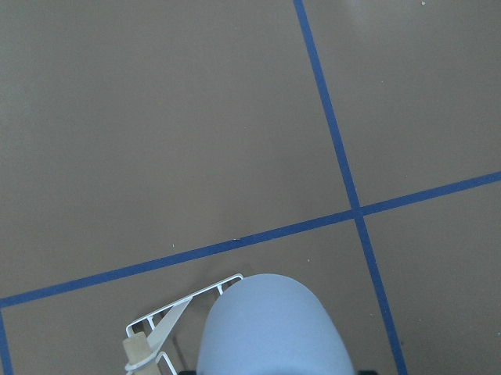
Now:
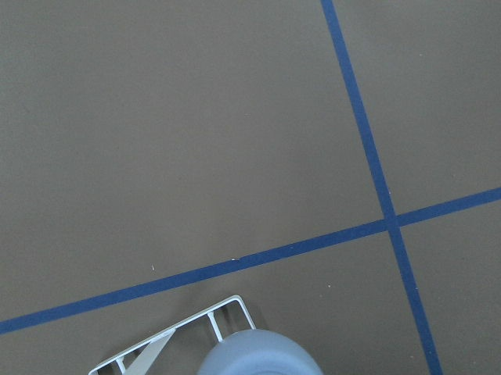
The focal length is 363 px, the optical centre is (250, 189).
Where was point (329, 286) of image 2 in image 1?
[308, 260]
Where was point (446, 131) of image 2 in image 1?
[401, 142]
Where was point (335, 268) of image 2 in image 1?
[313, 247]
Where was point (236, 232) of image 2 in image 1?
[237, 219]
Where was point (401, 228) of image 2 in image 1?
[364, 217]
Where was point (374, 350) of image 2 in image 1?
[342, 309]
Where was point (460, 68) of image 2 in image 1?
[414, 92]
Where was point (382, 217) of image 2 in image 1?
[350, 208]
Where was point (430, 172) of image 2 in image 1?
[388, 173]
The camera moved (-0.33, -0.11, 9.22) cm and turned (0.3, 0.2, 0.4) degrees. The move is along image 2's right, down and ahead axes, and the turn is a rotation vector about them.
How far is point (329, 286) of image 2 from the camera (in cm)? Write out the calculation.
In image 1: (308, 260)
Lens distortion: small
Without the rotation = (308, 260) rotated by (-0.3, -0.2, -0.4) degrees = (307, 262)
Parallax in y = 262 - 286 = -24 px
Pixels from centre = 262 - 189 = 73 px
Depth = (focal length * move down - pixels from centre * move ahead) / parallax = (363 * (-0.11) - 73 * 9.22) / (-24) = (-39.93 - 673.06) / (-24) = -712.99 / (-24) = 29.7 cm
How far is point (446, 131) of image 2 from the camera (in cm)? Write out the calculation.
In image 1: (401, 142)
Lens distortion: small
Without the rotation = (401, 142) rotated by (-0.3, -0.2, -0.4) degrees = (399, 143)
Parallax in x = 399 - 446 = -47 px
Pixels from centre = 399 - 250 = 149 px
Depth = (focal length * move right - pixels from centre * move ahead) / parallax = (363 * (-0.33) - 149 * 9.22) / (-47) = (-119.79 - 1373.78) / (-47) = -1493.57 / (-47) = 31.8 cm
